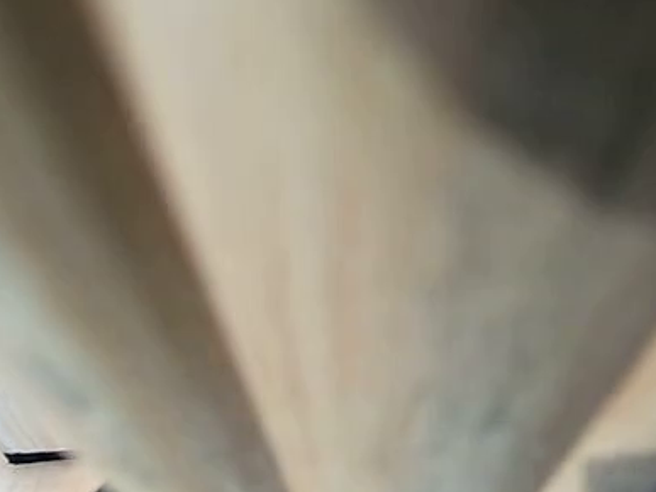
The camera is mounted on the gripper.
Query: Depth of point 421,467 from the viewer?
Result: 4.3 cm
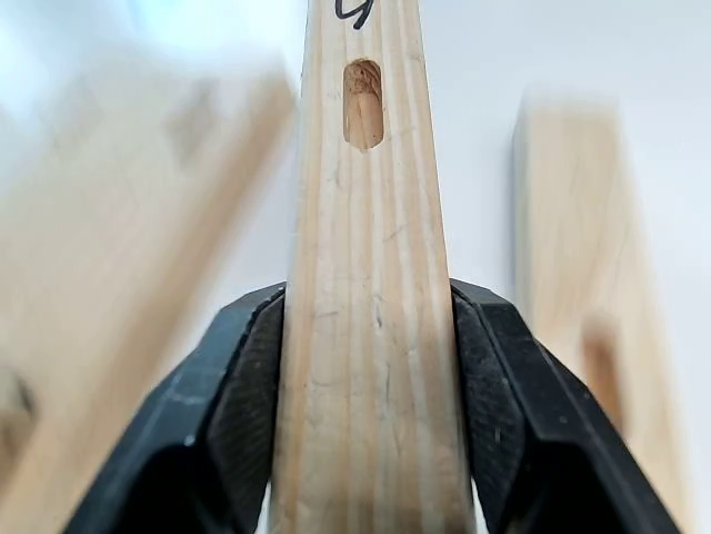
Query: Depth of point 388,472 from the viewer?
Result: 6.9 cm
